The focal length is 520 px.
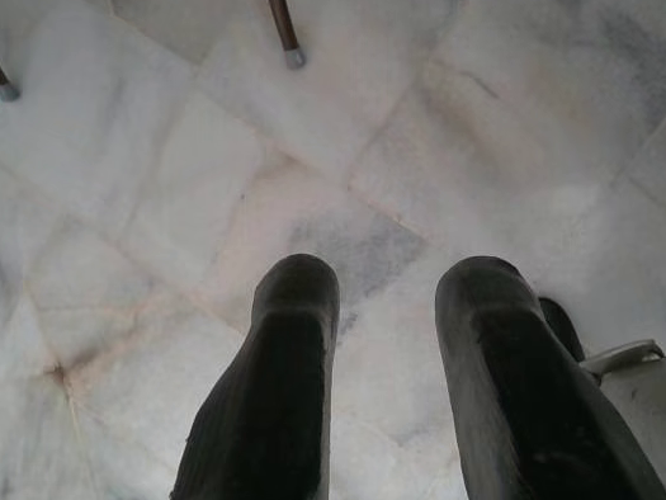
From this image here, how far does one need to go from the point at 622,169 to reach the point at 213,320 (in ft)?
1.792

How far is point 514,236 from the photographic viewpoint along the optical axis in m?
0.617

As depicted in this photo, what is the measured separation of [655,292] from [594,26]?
321mm

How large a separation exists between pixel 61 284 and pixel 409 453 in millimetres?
549

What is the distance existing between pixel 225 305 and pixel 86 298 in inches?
8.58

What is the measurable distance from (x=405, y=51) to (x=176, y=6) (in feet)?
1.075

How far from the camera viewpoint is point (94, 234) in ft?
2.476

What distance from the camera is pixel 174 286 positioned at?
0.720 meters

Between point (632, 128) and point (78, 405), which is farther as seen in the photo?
point (78, 405)

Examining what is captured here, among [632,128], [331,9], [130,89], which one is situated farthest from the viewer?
[130,89]

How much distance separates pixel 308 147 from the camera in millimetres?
677

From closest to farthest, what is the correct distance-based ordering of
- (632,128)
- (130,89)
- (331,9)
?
(632,128) → (331,9) → (130,89)

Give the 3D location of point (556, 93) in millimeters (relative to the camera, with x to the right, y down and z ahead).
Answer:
(266, -187, 610)

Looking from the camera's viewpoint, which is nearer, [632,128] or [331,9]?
[632,128]

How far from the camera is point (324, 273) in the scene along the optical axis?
0.114 metres

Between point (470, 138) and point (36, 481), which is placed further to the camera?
point (36, 481)

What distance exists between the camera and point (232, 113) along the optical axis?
70.3cm

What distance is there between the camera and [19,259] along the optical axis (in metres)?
0.789

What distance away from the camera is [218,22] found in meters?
0.709

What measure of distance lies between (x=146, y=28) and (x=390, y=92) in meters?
0.362

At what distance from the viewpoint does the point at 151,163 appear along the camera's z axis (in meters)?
0.732

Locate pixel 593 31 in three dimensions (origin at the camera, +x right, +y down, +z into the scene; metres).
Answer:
(0.307, -0.259, 0.603)

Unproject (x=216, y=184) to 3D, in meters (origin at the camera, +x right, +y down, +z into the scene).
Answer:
(-0.158, -0.088, 0.707)
